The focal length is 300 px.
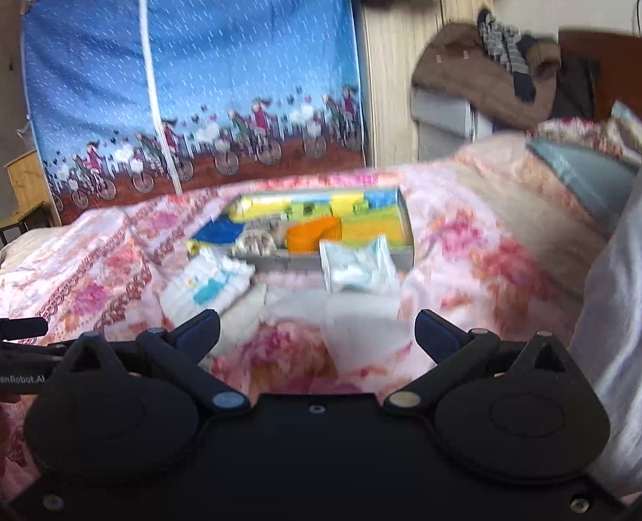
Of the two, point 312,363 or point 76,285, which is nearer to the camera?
point 312,363

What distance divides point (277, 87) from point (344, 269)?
0.896 metres

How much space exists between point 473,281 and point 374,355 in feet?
0.591

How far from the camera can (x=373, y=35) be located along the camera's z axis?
953 mm

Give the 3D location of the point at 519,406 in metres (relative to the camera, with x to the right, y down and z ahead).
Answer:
(0.043, 0.034, 0.046)

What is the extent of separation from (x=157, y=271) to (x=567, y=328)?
625 mm

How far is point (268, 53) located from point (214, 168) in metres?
0.485

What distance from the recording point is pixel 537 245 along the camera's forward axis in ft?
1.368

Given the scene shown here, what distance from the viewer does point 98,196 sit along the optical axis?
3.260 feet

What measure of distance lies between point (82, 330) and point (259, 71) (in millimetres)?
987

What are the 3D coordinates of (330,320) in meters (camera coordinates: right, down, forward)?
(0.013, 0.083, 0.333)

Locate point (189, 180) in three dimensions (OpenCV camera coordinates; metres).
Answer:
(-0.511, -0.261, 1.077)

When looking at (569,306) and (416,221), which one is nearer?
(569,306)

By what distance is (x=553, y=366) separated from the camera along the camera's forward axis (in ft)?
0.208

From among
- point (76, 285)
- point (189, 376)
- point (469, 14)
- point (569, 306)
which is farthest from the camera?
point (469, 14)

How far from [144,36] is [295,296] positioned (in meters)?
1.089

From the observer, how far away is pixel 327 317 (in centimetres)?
33.4

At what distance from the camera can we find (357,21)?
0.916 meters

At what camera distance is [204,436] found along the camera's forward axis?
45mm

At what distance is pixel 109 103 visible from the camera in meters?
0.821

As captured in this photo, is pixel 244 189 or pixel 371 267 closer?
pixel 371 267

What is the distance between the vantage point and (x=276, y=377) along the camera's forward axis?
0.285 metres

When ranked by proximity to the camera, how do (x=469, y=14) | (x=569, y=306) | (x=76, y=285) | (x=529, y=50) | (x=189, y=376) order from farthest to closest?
(x=469, y=14), (x=529, y=50), (x=76, y=285), (x=569, y=306), (x=189, y=376)
